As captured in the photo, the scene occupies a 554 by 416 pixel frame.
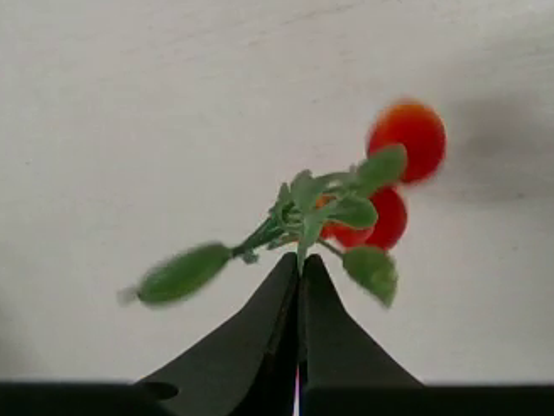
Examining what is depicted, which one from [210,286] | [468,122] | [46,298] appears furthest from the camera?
[46,298]

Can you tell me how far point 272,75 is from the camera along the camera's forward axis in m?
0.292

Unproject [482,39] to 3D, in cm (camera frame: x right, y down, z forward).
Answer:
(7.4, -6.1, 23.3)

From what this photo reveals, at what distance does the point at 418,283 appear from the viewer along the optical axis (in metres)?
0.294

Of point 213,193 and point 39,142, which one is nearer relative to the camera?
point 213,193

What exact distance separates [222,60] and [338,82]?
0.061 meters

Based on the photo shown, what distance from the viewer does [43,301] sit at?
48.4 cm

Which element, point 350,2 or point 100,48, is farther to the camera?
point 100,48

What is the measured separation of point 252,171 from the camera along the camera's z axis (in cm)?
32.1

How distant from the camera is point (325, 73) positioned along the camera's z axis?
10.87 inches

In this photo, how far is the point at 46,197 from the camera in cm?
42.7

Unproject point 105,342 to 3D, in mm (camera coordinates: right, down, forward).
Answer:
(-115, 91, 460)

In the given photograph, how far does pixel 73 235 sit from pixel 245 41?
199mm

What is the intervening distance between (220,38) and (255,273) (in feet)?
0.400

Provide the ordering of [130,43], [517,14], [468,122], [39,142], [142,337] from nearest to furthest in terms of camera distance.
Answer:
[517,14] → [468,122] → [130,43] → [39,142] → [142,337]

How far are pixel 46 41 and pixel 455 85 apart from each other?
0.755ft

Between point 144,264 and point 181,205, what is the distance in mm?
60

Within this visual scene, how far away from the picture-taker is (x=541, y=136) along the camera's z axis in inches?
9.27

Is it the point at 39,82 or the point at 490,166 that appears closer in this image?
the point at 490,166

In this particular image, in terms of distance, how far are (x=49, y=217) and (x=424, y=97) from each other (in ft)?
0.899

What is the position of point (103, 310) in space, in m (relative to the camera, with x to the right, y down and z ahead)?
(-0.113, 0.067, 0.445)

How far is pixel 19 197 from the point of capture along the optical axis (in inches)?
17.47

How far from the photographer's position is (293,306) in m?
0.116
